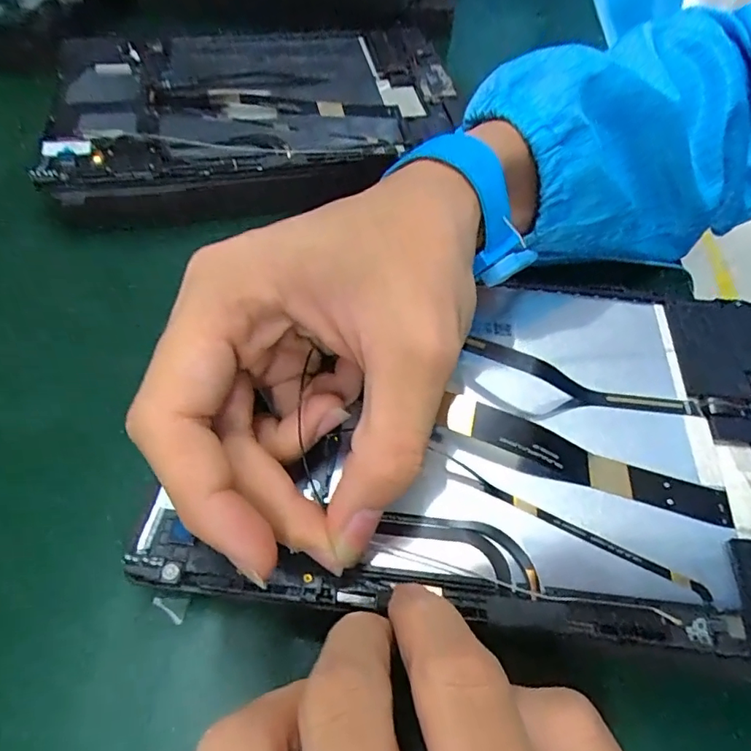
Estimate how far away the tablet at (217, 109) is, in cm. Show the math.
Endpoints: (43, 131), (457, 120)
True size: about 25.3 cm
Apparent size = sqrt((457 - 43)^2 + (131 - 120)^2) = 414 px
Focal length: about 520 px
Distance from the camera = focal length * true size / apparent size = 520 * 25.3 / 414 = 31.8 cm
